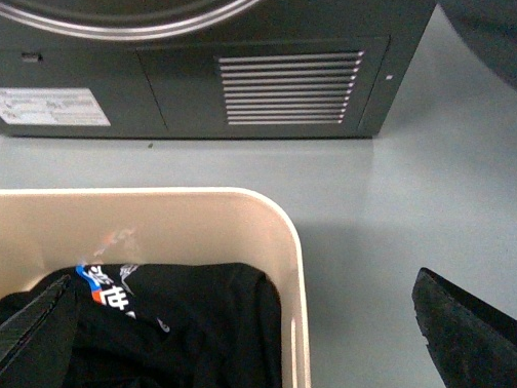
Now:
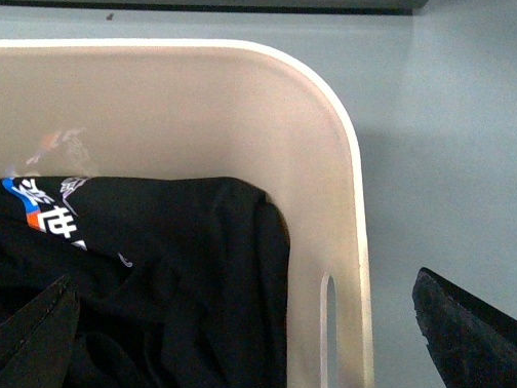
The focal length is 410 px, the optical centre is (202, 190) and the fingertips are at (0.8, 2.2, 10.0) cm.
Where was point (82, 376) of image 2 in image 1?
out of view
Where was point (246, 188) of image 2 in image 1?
[251, 270]
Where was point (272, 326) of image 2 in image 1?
[271, 368]
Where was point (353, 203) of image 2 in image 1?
[300, 277]
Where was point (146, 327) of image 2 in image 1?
[181, 376]
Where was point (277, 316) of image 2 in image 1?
[274, 360]
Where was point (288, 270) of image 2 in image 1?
[281, 326]
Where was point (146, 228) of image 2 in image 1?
[180, 301]
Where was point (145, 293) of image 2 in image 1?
[179, 350]
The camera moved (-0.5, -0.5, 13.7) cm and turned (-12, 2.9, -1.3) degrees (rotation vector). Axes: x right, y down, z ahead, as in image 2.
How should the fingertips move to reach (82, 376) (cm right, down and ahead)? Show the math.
Same point in image 1: out of view, so can't triangulate
Depth by eye ≈ 27.4 cm
Right of the camera = (x - centre x) × depth / focal length = (82 - 202) × 27.4 / 410 = -8.0 cm
Down from the camera = (y - centre y) × depth / focal length = (376 - 190) × 27.4 / 410 = 12.4 cm
From the fingertips = (right, down, depth) - fingertips = (-8.0, 12.4, 27.4) - (0.8, 2.2, 10.0) = (-8.8, 10.2, 17.4) cm
Between the fingers? no
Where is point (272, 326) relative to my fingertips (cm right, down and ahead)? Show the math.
Same point in image 1: (271, 368)
Lens distortion: small
Corrected for the turn = (271, 368) rotated by (12, -2.9, 1.3) degrees = (243, 273)
Shift in y = 273 - 326 = -53 px
Pixels from centre = 273 - 190 = 83 px
Depth = (focal length × move down - pixels from centre × move ahead) / shift = (410 × (-0.5) - 83 × 13.7) / (-53) = (-205 - 1137.1) / (-53) = -1342.1 / (-53) = 25.3 cm
Right of the camera = (x - centre x) × depth / focal length = (272 - 202) × 25.3 / 410 = 4.3 cm
Down from the camera = (y - centre y) × depth / focal length = (326 - 190) × 25.3 / 410 = 8.4 cm
From the fingertips = (right, down, depth) - fingertips = (4.3, 8.4, 25.3) - (0.8, 2.2, 10.0) = (3.5, 6.2, 15.3) cm
Between the fingers? no
